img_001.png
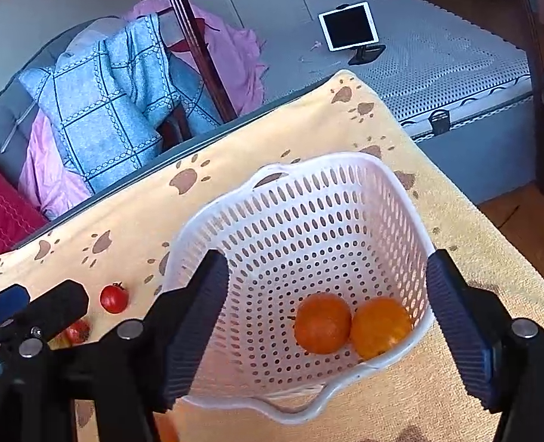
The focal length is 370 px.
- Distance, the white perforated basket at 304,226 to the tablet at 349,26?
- 126.5 centimetres.
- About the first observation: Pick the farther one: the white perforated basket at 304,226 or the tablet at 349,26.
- The tablet.
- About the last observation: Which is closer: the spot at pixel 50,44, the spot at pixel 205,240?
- The spot at pixel 205,240.
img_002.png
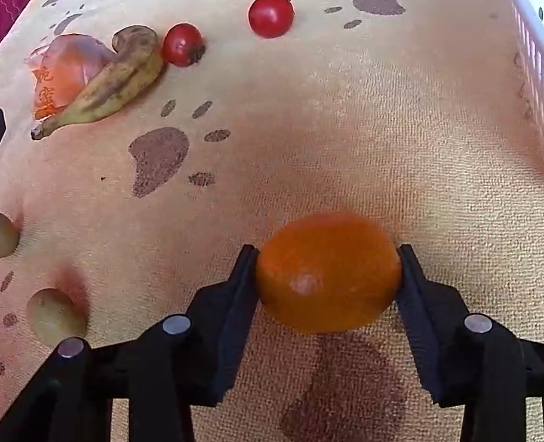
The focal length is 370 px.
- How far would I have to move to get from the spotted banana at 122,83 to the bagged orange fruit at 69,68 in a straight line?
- 5.3 centimetres.
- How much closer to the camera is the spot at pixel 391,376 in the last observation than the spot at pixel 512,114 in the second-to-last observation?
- 78.2 centimetres.
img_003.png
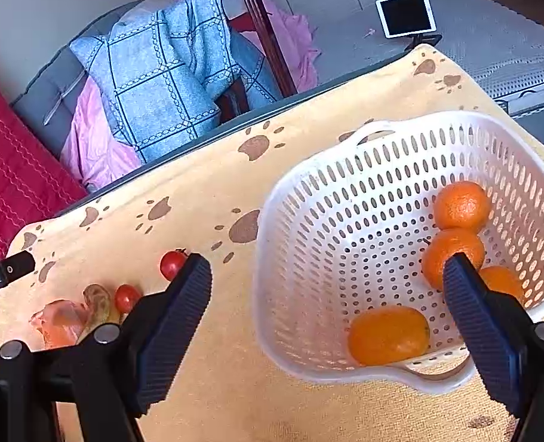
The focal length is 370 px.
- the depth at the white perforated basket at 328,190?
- 26.2 centimetres.
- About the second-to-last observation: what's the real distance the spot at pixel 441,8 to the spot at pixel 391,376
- 22.6 centimetres.
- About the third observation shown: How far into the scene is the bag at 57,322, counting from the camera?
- 31.5 centimetres.
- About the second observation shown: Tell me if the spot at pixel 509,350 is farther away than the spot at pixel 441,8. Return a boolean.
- False
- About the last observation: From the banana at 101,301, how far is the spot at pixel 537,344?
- 35.5 centimetres.
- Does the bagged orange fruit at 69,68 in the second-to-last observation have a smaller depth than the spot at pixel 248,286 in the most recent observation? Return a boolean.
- True
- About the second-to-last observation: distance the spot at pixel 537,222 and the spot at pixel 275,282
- 10.2 centimetres.
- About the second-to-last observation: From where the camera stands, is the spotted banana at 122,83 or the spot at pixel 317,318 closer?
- The spot at pixel 317,318.
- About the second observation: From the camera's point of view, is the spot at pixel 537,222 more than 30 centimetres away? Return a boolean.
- False
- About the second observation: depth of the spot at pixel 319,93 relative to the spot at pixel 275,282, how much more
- 7.4 centimetres.
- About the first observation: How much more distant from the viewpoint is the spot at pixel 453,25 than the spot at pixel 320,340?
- 107.0 centimetres.
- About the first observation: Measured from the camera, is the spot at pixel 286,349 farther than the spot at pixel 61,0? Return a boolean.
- False
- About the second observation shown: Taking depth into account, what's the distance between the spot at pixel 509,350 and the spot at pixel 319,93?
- 15.3 centimetres.
